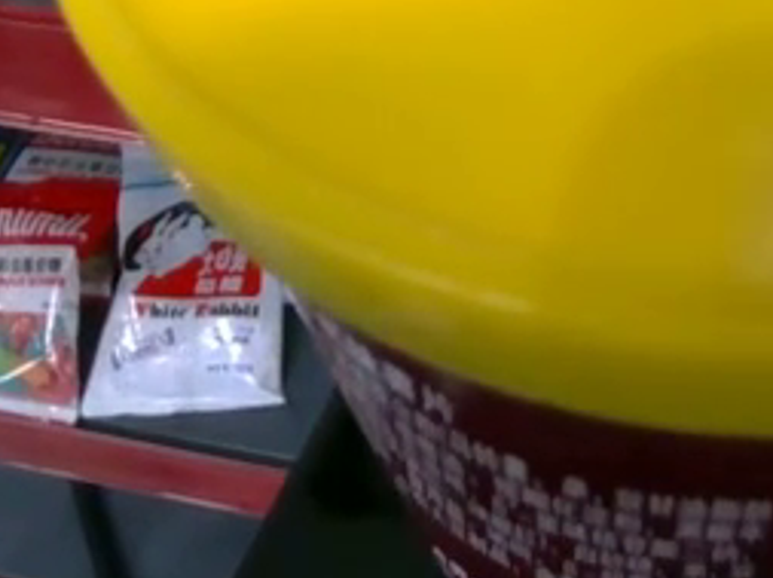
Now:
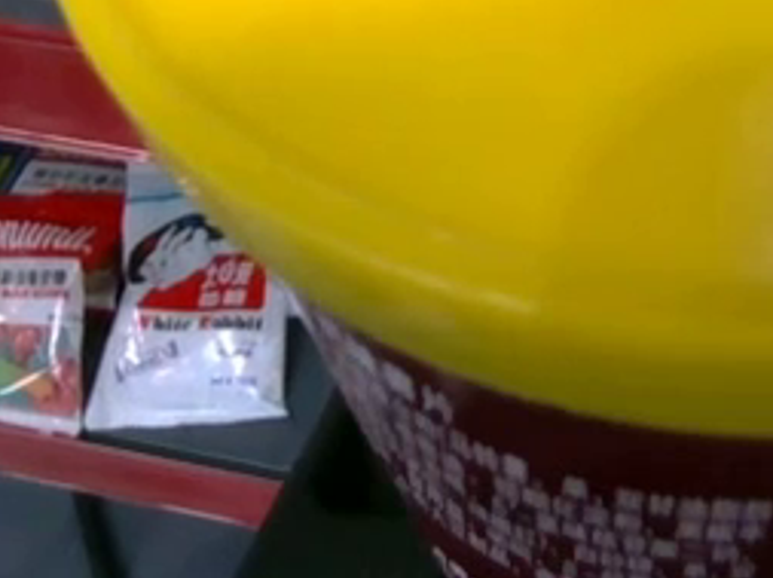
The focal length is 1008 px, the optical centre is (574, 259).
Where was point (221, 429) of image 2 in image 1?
[219, 416]
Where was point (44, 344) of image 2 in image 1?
[40, 331]
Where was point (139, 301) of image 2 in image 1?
[134, 288]
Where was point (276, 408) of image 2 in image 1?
[274, 395]
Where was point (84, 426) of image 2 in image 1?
[80, 414]
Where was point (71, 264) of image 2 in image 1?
[66, 252]
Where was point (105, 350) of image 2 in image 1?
[101, 337]
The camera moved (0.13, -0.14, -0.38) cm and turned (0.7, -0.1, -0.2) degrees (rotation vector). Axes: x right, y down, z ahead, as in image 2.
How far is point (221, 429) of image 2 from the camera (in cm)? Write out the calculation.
Match in image 1: (219, 416)
Lens distortion: small
With the camera's turn undone = (219, 416) rotated by (-0.7, 0.1, 0.2) degrees = (220, 427)
Parallax in y = 427 - 429 = -2 px, too small to triangulate
Depth ≈ 68.6 cm
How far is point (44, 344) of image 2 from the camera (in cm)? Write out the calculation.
Match in image 1: (40, 331)
Lens distortion: small
With the camera's turn undone = (40, 331) rotated by (-0.7, 0.1, 0.2) degrees = (41, 341)
Parallax in x = 41 - 44 = -3 px, too small to triangulate
Depth ≈ 70.0 cm
